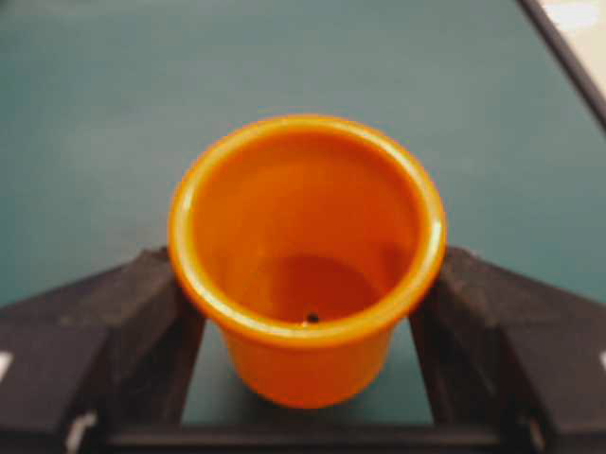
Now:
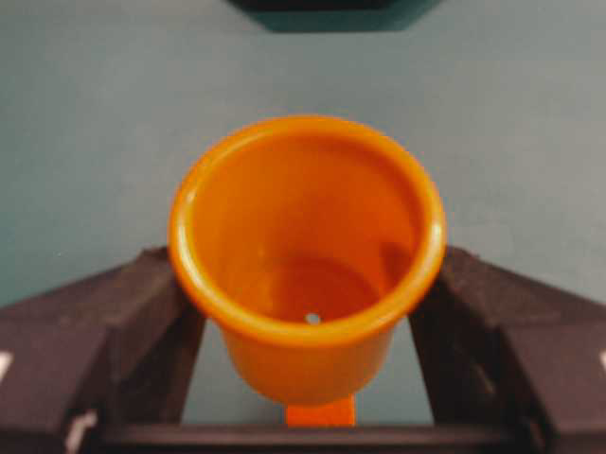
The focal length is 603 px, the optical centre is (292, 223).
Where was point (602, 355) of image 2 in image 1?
on the gripper
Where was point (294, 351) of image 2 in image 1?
moved
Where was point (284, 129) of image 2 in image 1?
moved
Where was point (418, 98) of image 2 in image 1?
out of view
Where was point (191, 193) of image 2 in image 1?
moved
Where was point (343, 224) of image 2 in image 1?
moved
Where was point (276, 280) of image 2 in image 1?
moved
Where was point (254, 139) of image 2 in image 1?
moved
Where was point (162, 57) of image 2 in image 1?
out of view
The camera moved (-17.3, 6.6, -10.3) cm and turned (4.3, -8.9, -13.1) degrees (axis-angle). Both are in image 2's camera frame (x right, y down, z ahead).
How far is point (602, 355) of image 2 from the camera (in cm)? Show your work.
Same point in image 1: it moves with the camera, so can't triangulate
Depth by eye: about 7.9 cm
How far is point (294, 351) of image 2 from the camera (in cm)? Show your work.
Same point in image 1: it moved, so can't triangulate
Depth by eye: about 10.9 cm
